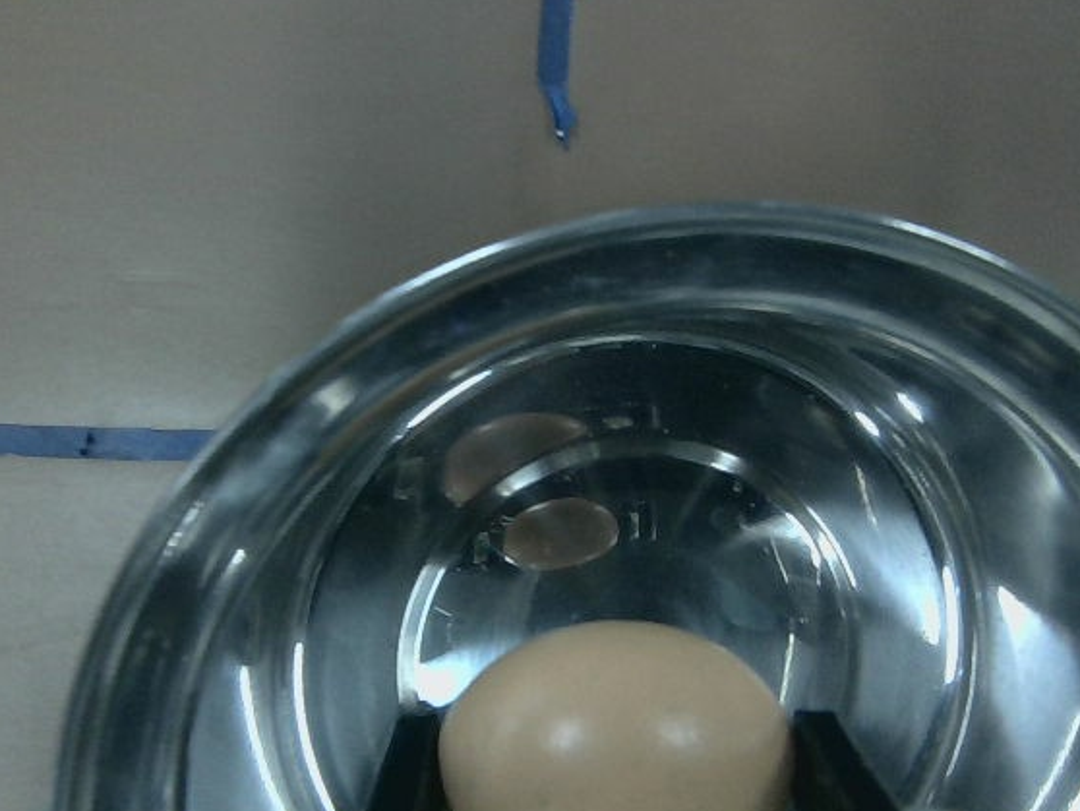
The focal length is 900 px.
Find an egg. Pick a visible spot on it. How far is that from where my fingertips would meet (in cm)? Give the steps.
Where the fingertips would meet: pixel (612, 762), depth ≈ 16.0 cm
Egg: pixel (618, 751), depth ≈ 13.2 cm
Ahead = object depth - fingertip depth = 13.2 - 16.0 = -2.8 cm
Right of the fingertips ≈ -0.1 cm
Down from the fingertips ≈ -1.2 cm
Total distance = √(ahead² + right² + down²) = √((-2.8)² + (-0.1)² + (-1.2)²) = 3.0 cm
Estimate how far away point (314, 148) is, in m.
0.27
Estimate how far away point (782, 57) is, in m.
0.28
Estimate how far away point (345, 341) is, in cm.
15.2
